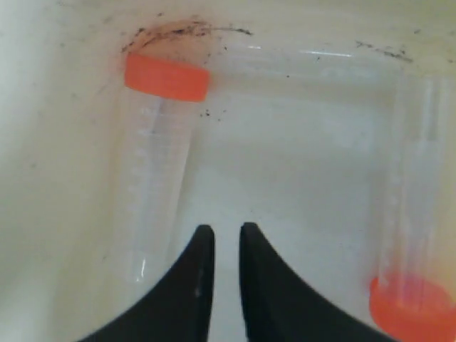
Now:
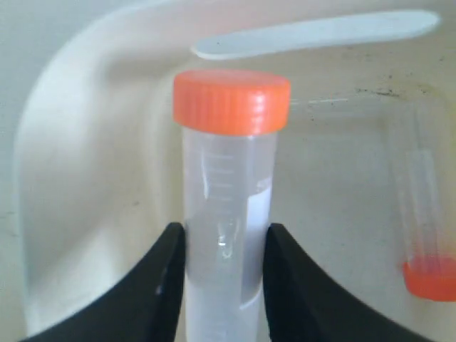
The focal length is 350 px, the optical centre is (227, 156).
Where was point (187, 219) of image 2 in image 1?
moved
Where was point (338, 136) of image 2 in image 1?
[268, 97]
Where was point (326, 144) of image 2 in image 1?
[253, 108]
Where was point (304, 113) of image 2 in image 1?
[222, 66]
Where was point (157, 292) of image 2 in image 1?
on the gripper
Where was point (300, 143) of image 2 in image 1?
[219, 108]
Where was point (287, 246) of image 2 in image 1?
on the gripper
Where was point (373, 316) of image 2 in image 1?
on the gripper
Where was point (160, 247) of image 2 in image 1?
on the gripper
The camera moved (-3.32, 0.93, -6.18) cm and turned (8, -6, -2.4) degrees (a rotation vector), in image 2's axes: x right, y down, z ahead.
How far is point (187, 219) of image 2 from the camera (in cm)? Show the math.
Same point in image 1: it moved, so can't triangulate
Estimated depth ≈ 12.6 cm
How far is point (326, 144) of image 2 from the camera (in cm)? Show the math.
Same point in image 1: (253, 108)
Lens distortion: small
Without the rotation = (253, 108) rotated by (-8, 6, 2.4) degrees = (291, 159)
Shift in x = 291 - 326 = -35 px
Pixels from centre = 291 - 227 = 64 px
Depth = (focal length × move right - pixels from centre × move ahead) / shift = (350 × (-3.32) - 64 × (-6.18)) / (-35) = (-1162 - (-395.52)) / (-35) = -766.48 / (-35) = 21.9 cm
